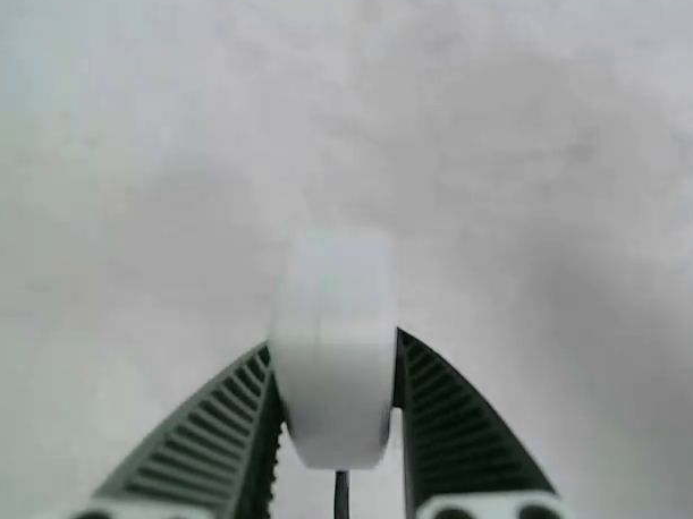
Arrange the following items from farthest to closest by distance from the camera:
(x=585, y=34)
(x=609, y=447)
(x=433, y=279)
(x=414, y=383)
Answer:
(x=609, y=447) → (x=433, y=279) → (x=585, y=34) → (x=414, y=383)

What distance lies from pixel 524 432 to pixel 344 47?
0.158 m

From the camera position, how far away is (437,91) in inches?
5.35

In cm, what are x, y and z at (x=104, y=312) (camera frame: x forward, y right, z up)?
(16.9, -8.0, -1.7)

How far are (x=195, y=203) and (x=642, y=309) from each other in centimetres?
15.0

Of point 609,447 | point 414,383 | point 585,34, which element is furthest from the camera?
point 609,447

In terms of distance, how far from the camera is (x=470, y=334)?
178mm

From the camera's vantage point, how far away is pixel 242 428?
93 mm

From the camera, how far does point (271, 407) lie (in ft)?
0.338

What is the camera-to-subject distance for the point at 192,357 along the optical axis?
0.585 feet

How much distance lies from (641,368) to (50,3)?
0.215 meters

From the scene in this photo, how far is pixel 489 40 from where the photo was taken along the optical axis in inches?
5.15

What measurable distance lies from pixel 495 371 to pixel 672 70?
0.107 metres

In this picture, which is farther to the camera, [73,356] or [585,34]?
[73,356]

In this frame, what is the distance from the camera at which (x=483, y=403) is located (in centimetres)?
9.9

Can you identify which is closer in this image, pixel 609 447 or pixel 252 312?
pixel 252 312

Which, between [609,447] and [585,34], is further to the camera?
[609,447]

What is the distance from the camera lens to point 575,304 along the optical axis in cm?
17.5

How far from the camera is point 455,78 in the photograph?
13.5 cm

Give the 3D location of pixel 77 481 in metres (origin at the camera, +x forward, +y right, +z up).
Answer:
(0.209, -0.109, -0.090)

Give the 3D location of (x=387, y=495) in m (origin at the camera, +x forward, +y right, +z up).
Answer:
(0.218, 0.017, -0.098)

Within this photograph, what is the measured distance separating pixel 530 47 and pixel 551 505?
0.108 meters

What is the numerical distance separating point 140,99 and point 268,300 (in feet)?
0.233
